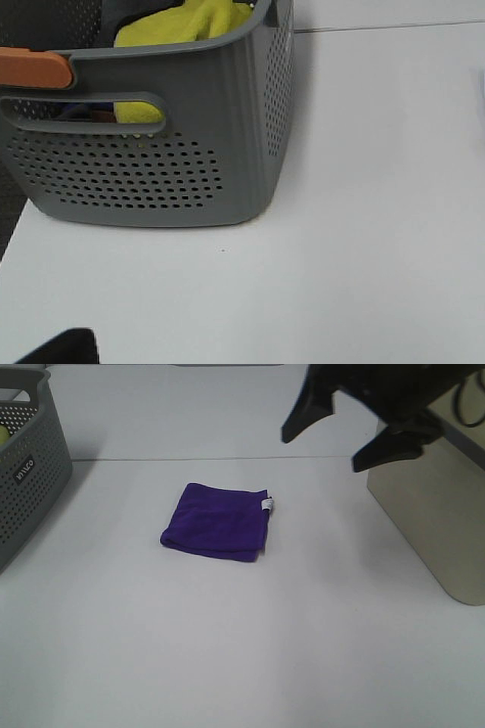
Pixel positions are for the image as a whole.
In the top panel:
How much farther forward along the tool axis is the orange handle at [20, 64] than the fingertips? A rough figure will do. I'd say 24 cm.
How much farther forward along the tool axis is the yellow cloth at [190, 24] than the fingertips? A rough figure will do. I'd say 41 cm.
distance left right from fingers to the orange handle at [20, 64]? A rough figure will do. Probably 17 cm left.
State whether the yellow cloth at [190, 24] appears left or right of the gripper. left
